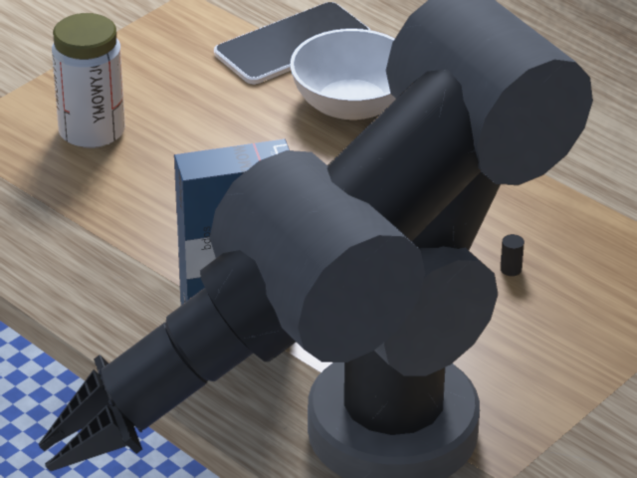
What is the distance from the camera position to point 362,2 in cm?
224.1

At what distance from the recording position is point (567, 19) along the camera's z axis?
221.9cm

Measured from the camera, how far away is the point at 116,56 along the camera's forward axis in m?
2.001

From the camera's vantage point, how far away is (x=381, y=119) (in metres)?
1.548

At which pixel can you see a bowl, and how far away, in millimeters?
(344, 73), 2129 millimeters

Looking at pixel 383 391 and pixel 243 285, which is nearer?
pixel 243 285

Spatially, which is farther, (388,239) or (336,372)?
(336,372)

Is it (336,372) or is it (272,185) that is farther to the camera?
(336,372)

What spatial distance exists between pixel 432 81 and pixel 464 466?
336 mm

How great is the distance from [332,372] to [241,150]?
18.9cm

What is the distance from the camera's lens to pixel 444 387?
1.750 m

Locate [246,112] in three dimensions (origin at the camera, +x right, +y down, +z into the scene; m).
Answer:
(-0.067, -0.119, 2.094)

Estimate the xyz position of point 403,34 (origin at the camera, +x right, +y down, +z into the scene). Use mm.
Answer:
(61, -146, 1598)

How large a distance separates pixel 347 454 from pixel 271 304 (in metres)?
0.248

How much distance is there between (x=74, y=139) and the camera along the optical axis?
6.691 ft

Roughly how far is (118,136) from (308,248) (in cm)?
62.5

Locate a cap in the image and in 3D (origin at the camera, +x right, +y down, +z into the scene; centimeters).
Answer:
(512, 255), at (16.4, 1.4, 189.5)

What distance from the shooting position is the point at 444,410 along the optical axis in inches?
68.10

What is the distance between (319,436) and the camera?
1.716m
